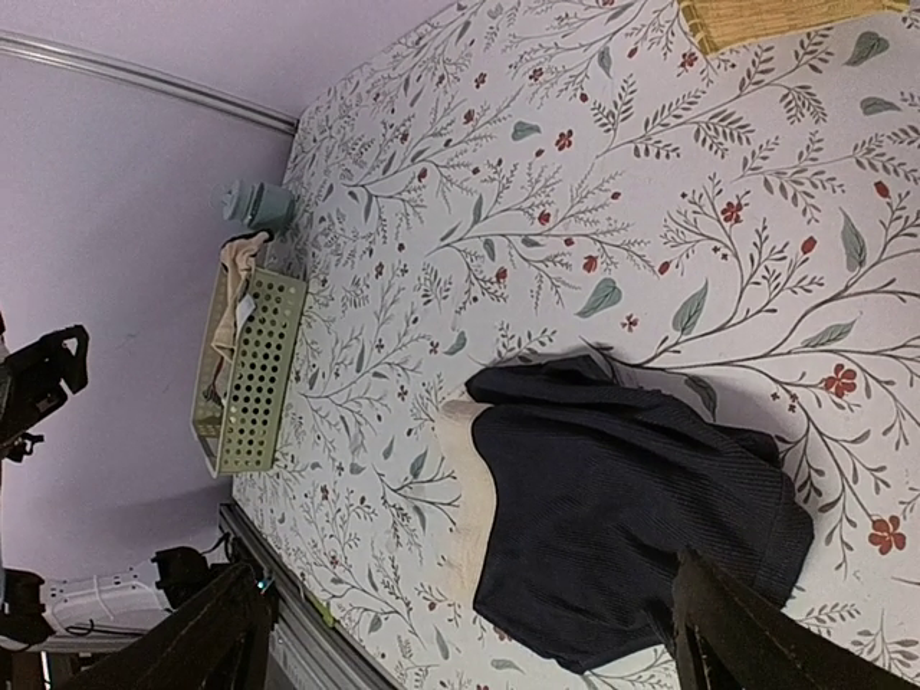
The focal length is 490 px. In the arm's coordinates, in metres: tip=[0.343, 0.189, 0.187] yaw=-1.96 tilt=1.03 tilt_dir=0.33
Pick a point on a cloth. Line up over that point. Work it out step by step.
Cloth: pixel (611, 475)
Going straight down, the gripper lands at: (719, 510)
Error right in the image ≈ -0.058 m
Error up in the image ≈ 0.020 m
Image right, in the arm's axes = (cos(yaw), sin(yaw)) = (cos(-1.96), sin(-1.96)) = (-0.379, -0.925)
Image up, in the arm's axes = (-sin(yaw), cos(yaw)) = (0.925, -0.379)
Move = error right × image right + error up × image up = -0.058 × (-0.379, -0.925) + 0.020 × (0.925, -0.379) = (0.040, 0.046) m
Target = tip + move = (0.343, 0.189) + (0.040, 0.046) = (0.383, 0.235) m
Distance to move = √(0.040² + 0.046²) = 0.061 m
Lined up to begin with (within 0.02 m)? 0.061 ≥ 0.02, so no
